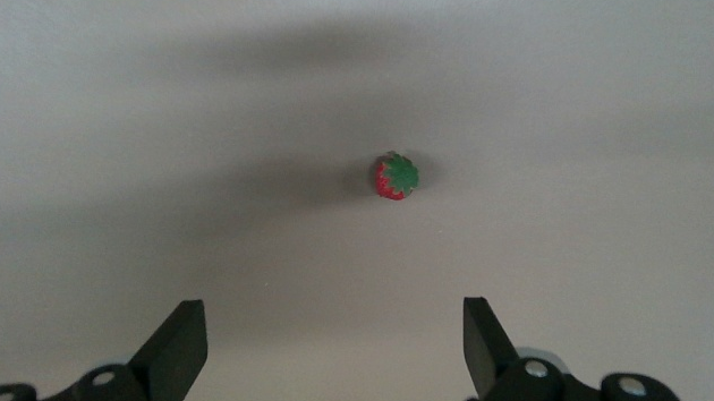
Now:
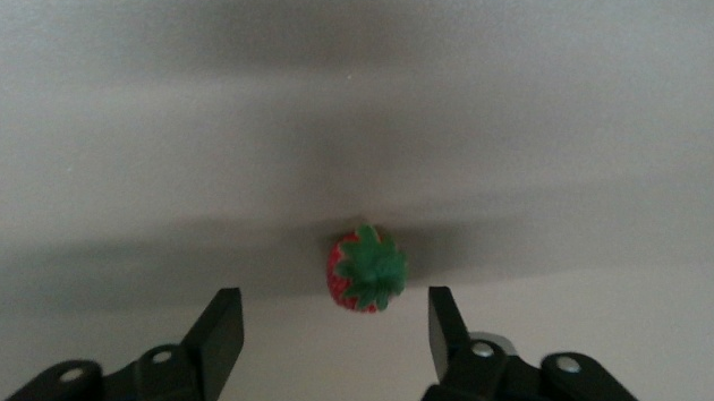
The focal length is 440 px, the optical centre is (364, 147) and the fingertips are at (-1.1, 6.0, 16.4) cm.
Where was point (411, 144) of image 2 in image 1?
[420, 108]
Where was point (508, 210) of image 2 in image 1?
[482, 144]
